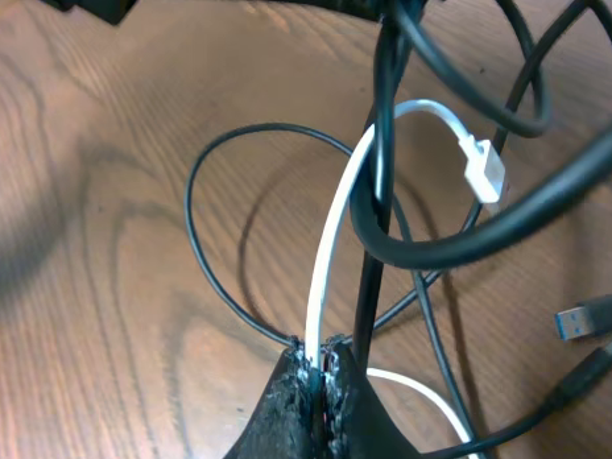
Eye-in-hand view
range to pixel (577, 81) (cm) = 28.4
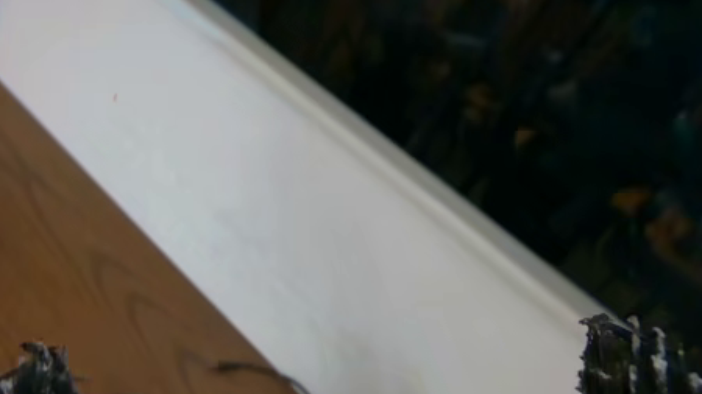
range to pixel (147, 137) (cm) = 76.7
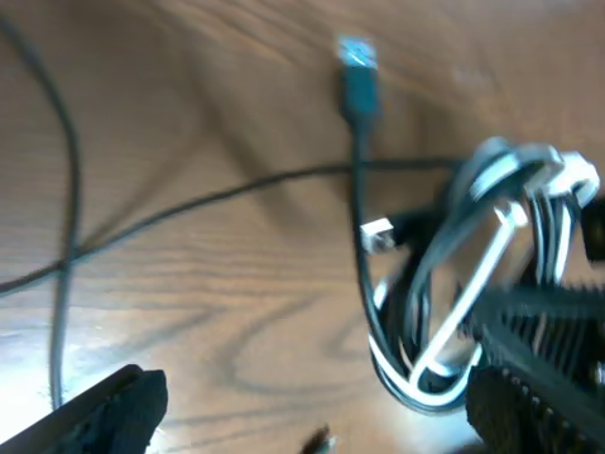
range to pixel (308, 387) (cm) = 32.9
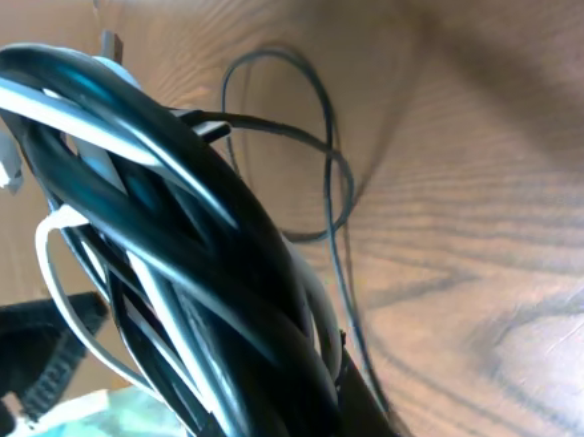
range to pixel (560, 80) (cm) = 17.3
